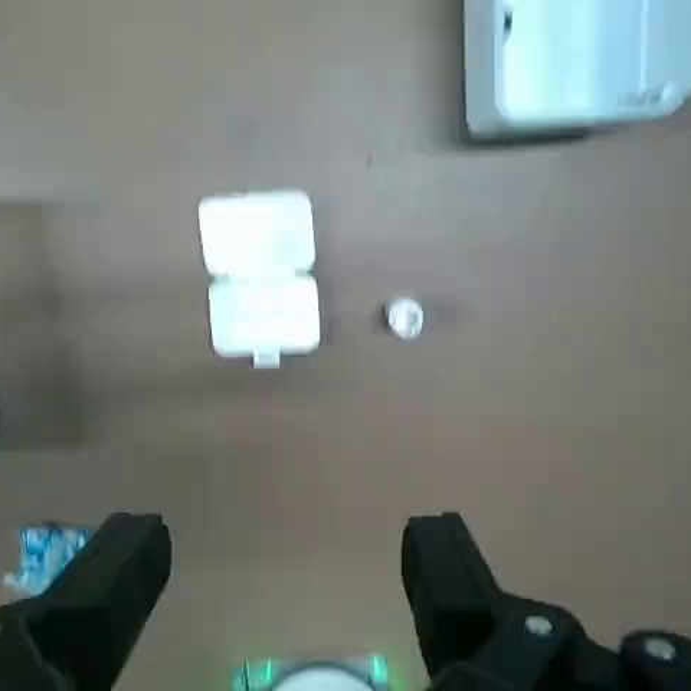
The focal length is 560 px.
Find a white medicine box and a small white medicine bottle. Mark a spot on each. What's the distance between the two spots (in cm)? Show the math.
White medicine box: at (261, 292), depth ≈ 56.4 cm
Small white medicine bottle: at (405, 320), depth ≈ 54.3 cm
Gap across the image ≈ 14.5 cm
Depth gap = 56.4 − 54.3 = 2.1 cm
Straight-line distance = √(gap across the image² + depth gap²) = √(14.5² + 2.1²) = 14.7 cm
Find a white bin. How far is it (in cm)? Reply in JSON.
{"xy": [606, 64], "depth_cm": 50.7}
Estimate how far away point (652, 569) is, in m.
0.66
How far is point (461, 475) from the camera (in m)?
0.63
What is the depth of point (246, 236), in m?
0.55
